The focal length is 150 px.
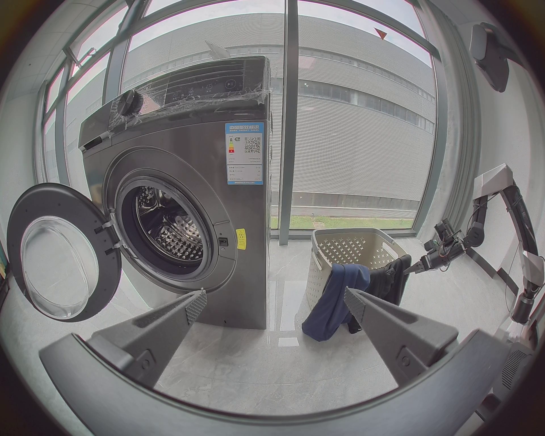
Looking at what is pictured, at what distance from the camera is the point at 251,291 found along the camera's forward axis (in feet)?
1.30

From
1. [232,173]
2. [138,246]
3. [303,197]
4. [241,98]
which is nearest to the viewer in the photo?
[241,98]

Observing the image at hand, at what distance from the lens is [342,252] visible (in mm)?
683

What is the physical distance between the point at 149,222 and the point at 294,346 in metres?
0.76

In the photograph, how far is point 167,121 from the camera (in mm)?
209

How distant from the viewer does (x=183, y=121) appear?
211 mm

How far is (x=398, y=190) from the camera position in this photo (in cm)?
108.2

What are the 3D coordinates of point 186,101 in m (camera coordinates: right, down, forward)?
(-0.149, -0.200, 0.189)

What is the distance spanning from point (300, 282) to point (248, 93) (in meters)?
0.84

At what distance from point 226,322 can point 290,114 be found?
3.493ft

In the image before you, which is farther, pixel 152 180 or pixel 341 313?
pixel 341 313

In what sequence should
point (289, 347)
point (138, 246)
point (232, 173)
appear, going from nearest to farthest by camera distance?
point (232, 173)
point (138, 246)
point (289, 347)

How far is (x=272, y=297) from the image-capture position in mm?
687

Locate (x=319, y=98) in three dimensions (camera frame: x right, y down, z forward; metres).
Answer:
(0.312, -0.796, 0.793)

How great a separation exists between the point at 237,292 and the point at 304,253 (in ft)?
2.30

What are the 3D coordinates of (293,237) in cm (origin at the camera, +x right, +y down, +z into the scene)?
(16.3, 16.1, 115.6)

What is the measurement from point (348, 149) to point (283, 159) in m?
0.52

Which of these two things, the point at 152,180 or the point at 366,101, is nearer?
the point at 152,180

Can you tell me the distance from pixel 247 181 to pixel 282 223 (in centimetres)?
78.0

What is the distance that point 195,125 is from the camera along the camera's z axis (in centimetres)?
21.7

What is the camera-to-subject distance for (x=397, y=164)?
3.210 feet

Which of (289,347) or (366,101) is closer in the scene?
(289,347)

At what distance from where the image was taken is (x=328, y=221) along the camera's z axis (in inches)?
47.21
